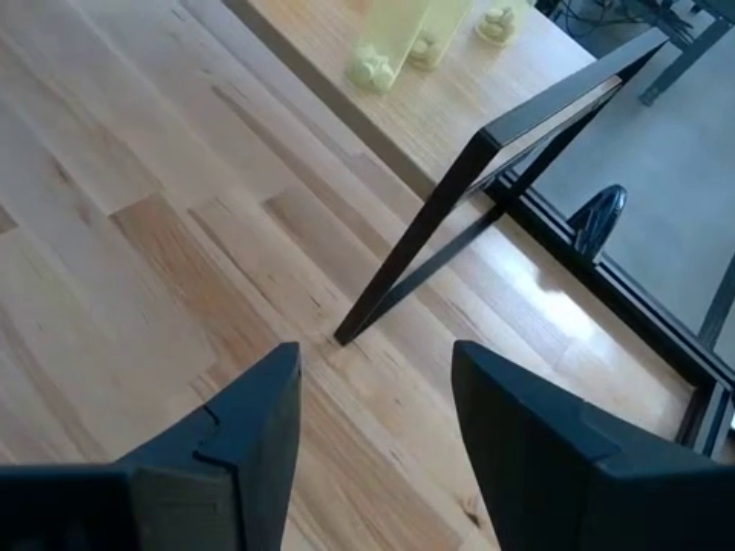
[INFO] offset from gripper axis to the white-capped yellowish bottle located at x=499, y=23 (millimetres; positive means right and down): [79, -92]
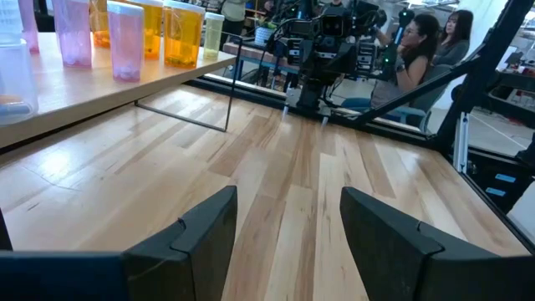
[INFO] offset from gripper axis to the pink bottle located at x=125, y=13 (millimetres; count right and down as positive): [-127, -87]
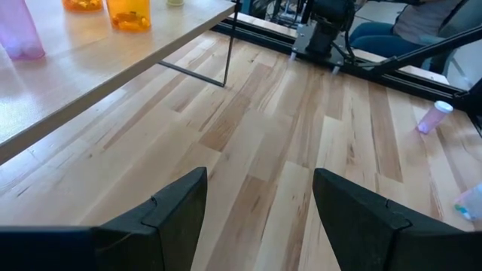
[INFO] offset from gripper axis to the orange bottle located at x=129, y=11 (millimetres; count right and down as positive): [-122, -91]
